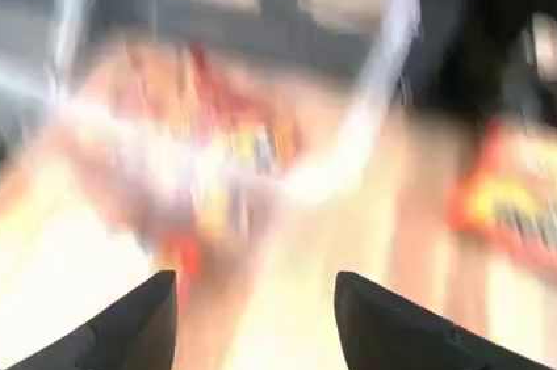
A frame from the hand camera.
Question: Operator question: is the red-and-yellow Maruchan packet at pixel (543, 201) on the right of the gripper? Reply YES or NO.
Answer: YES

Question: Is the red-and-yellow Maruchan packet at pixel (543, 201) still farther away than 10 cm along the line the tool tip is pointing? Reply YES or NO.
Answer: YES

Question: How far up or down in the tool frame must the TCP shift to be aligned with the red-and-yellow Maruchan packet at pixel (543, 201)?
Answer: down: 5.6 cm

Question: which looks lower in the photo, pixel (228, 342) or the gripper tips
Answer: pixel (228, 342)

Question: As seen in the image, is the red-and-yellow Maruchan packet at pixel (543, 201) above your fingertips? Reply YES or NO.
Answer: YES

